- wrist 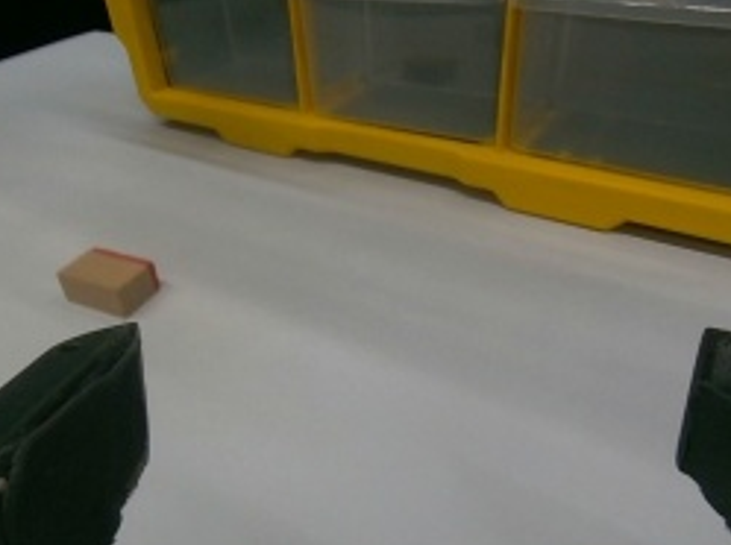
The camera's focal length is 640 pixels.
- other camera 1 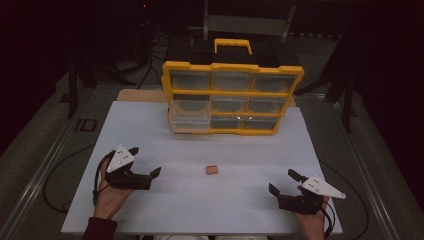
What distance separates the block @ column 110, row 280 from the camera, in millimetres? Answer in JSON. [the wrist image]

{"answer_mm": 267}

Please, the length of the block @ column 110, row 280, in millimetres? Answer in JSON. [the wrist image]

{"answer_mm": 42}

